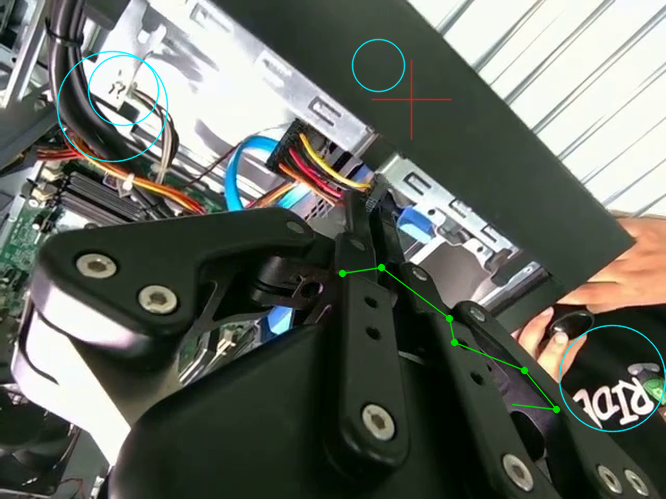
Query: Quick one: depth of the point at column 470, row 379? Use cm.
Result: 8.3
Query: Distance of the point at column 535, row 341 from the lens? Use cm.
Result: 43.2
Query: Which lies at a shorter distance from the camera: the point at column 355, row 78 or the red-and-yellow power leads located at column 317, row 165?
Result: point at column 355, row 78
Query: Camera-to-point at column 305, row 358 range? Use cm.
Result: 8.0
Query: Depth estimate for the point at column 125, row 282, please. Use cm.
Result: 7.1
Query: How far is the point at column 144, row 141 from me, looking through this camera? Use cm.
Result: 30.7
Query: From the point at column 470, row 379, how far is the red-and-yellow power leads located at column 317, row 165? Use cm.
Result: 11.2
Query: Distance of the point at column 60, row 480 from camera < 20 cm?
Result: no
